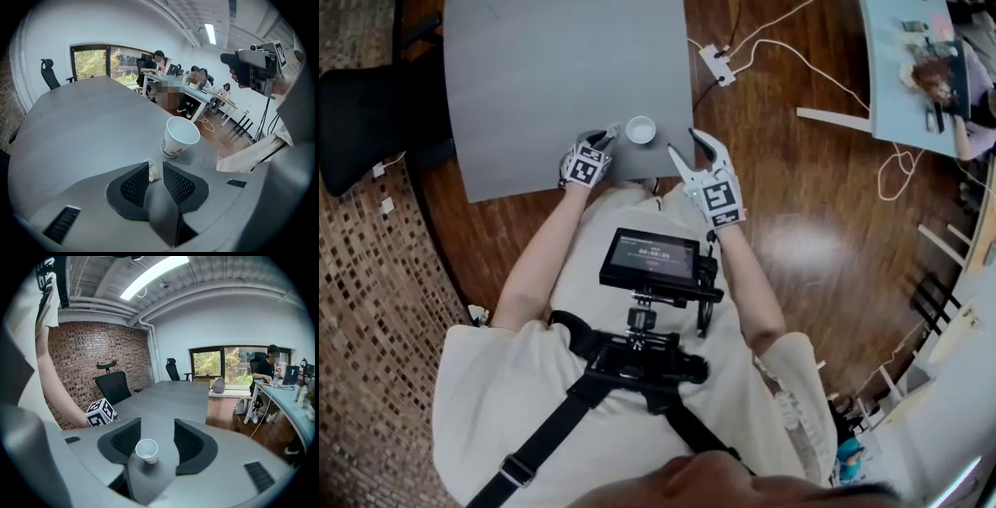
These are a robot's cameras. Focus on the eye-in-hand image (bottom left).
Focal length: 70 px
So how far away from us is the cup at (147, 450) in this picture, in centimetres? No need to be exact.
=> approximately 21 centimetres
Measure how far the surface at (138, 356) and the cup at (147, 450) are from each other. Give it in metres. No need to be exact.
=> approximately 2.15 metres
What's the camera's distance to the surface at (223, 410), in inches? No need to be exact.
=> approximately 45 inches
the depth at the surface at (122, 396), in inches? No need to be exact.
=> approximately 43 inches
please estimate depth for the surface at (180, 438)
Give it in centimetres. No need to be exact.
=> approximately 7 centimetres
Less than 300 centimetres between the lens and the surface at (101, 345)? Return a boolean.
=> true
